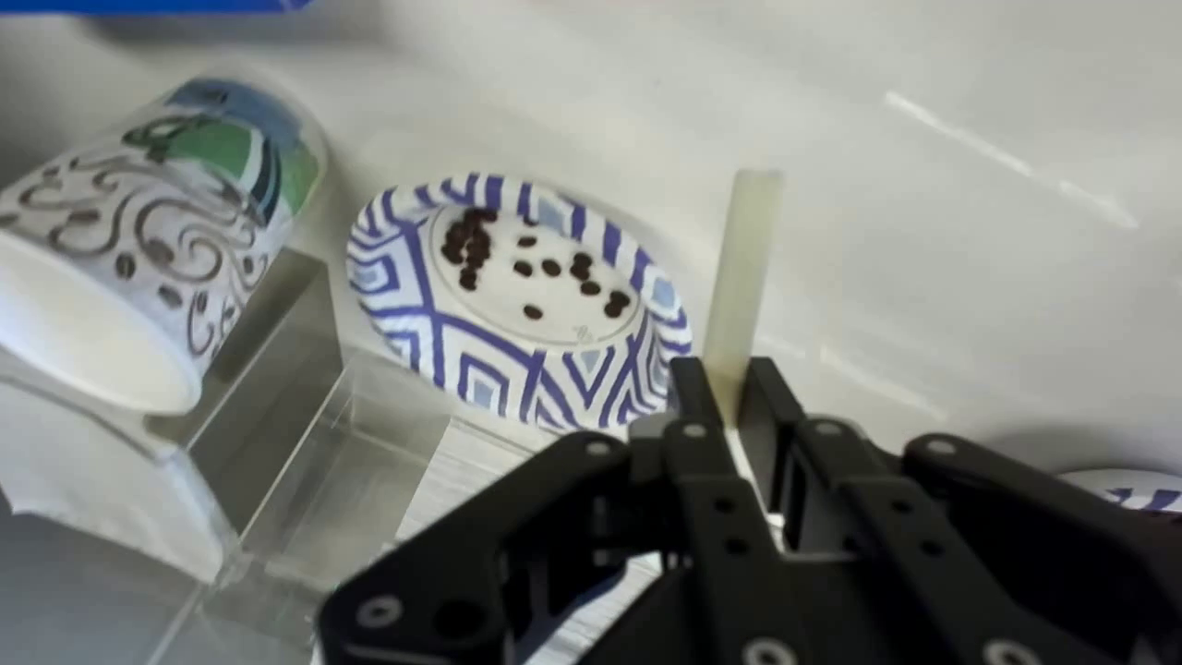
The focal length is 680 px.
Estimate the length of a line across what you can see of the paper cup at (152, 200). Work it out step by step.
Real span: about 12.9 cm
Endpoints: (54, 376), (222, 76)
Span in pixels = sqrt((222 - 54)^2 + (376 - 76)^2) = 344 px
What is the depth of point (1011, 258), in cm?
24.1
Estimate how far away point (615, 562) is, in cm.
12.3
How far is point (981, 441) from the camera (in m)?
0.321
